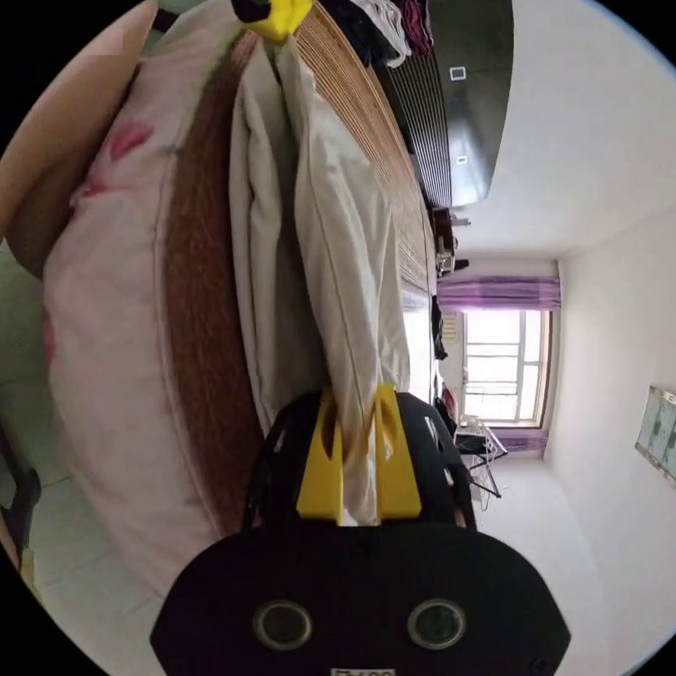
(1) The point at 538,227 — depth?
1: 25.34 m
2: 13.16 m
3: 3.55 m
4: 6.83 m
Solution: 3
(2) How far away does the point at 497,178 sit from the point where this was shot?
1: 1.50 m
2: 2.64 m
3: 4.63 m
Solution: 2
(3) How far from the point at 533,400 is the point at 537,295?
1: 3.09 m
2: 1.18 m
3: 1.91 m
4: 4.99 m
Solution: 1
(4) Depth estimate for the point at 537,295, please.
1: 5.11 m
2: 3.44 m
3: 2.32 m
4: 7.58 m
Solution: 1
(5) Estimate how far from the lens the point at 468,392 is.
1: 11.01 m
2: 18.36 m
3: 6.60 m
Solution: 3
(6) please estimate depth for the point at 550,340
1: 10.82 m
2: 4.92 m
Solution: 2
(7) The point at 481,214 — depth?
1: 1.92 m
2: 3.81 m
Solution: 2
